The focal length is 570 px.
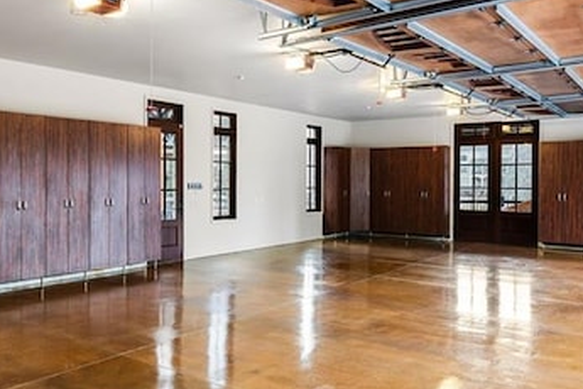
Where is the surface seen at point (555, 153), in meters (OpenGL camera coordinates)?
(4.94, 0.80, -11.84)

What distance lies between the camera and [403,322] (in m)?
5.92

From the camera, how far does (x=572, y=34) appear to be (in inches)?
196

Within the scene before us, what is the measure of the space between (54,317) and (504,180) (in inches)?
407

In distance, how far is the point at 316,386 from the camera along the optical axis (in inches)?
158

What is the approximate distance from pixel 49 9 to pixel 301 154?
843 cm

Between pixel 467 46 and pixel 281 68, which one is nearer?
pixel 467 46

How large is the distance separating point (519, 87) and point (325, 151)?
19.8 feet

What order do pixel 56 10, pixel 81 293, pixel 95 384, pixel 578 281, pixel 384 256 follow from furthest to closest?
1. pixel 384 256
2. pixel 578 281
3. pixel 81 293
4. pixel 56 10
5. pixel 95 384

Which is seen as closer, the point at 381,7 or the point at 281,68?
the point at 381,7

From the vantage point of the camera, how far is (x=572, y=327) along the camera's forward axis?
19.6 ft

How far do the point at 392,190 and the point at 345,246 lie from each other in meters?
2.15

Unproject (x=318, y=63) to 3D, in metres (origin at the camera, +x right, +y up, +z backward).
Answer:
(0.31, 1.63, -7.19)

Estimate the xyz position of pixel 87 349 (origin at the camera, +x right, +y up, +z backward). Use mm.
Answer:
(-1695, -1286, -4554)

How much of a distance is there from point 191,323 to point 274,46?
3.08 m

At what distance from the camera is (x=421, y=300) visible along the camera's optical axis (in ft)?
23.0

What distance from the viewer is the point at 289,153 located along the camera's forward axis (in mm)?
12318

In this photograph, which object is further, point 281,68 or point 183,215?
point 183,215

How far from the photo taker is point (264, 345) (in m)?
4.88

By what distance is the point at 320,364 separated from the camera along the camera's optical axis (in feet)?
14.7

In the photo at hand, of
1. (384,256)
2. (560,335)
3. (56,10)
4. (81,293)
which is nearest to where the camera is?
(56,10)

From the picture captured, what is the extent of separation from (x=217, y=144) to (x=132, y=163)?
277 cm

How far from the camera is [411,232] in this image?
13522mm
